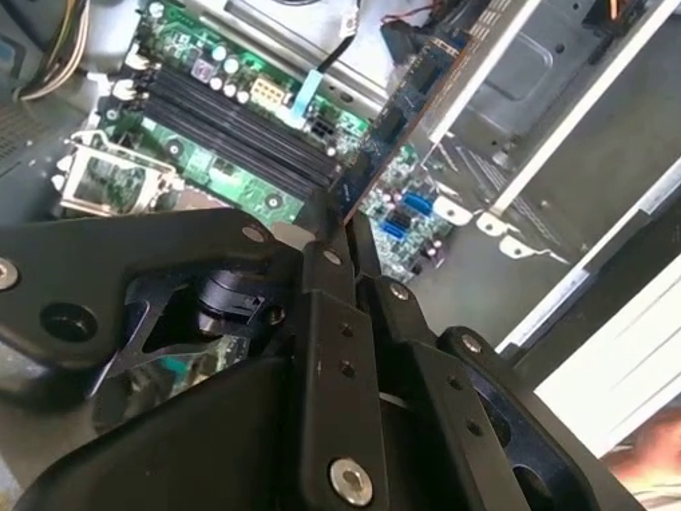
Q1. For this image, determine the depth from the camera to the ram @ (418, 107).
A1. Its depth is about 13.7 cm.

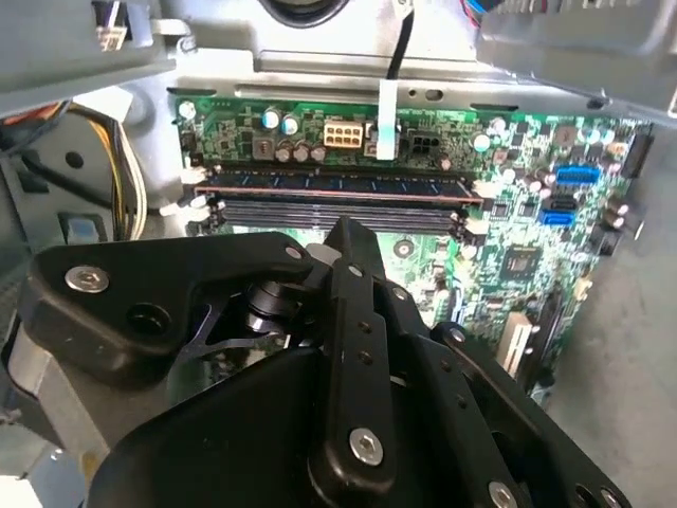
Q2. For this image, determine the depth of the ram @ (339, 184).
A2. Its depth is about 20.5 cm.

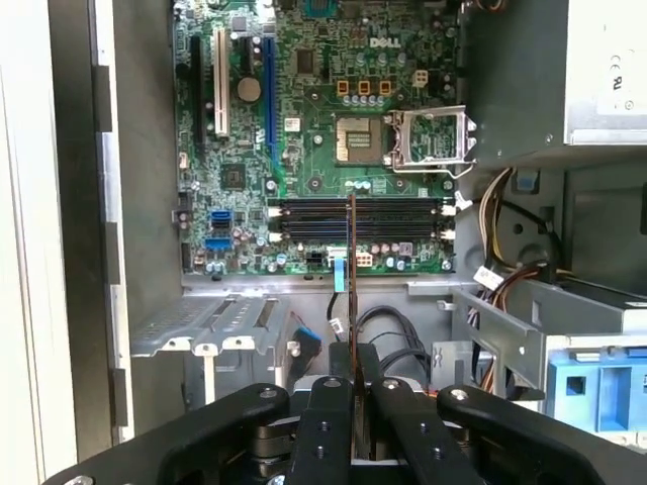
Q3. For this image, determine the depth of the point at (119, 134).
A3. Its depth is about 25.2 cm.

